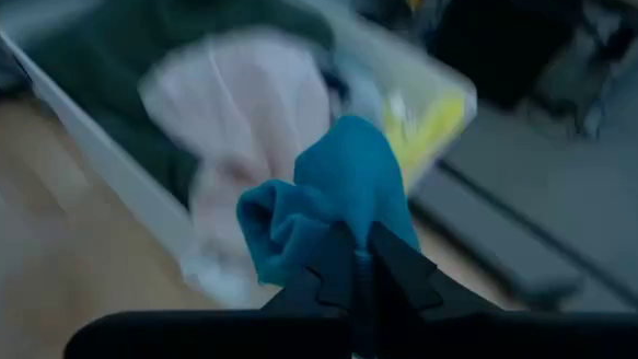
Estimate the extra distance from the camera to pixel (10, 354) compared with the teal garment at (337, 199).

243mm

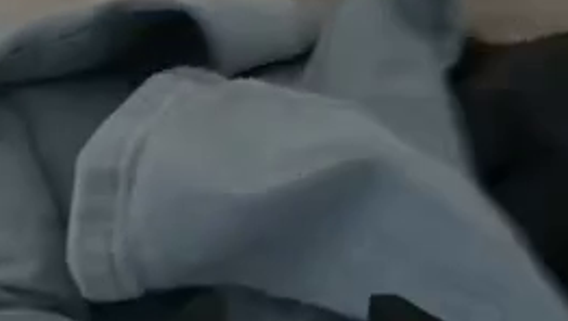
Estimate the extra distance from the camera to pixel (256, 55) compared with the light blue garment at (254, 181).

86mm

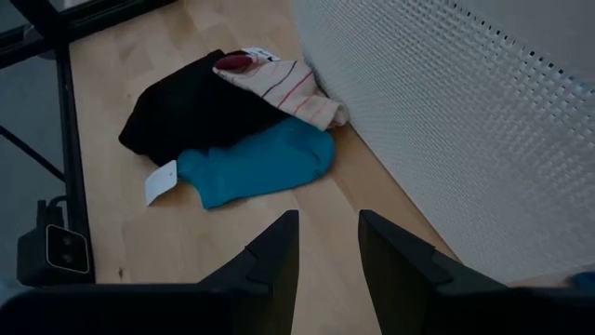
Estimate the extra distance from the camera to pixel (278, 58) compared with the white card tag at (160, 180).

97mm

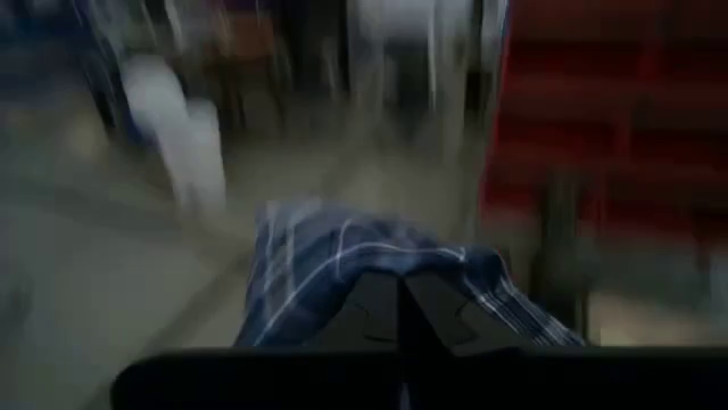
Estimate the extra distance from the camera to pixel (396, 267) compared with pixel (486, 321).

29mm

